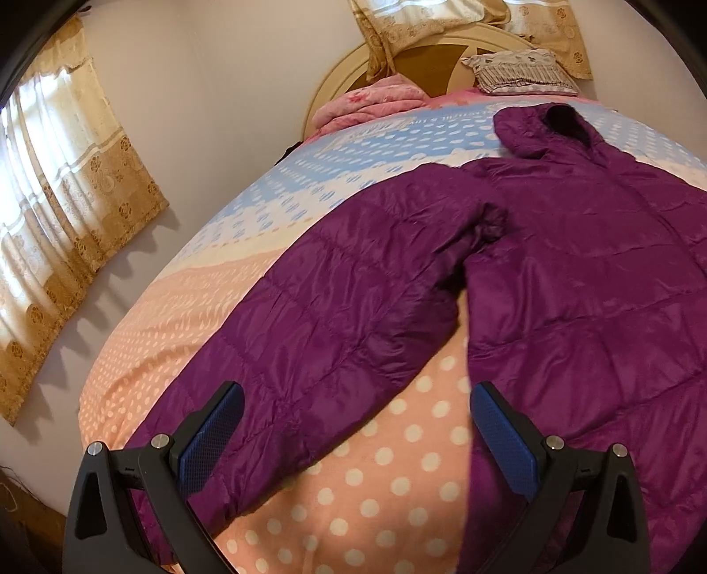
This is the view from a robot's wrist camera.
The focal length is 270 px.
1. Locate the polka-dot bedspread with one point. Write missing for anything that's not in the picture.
[398, 477]
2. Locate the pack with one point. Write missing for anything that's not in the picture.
missing
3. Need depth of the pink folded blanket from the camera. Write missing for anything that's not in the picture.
1.043 m.
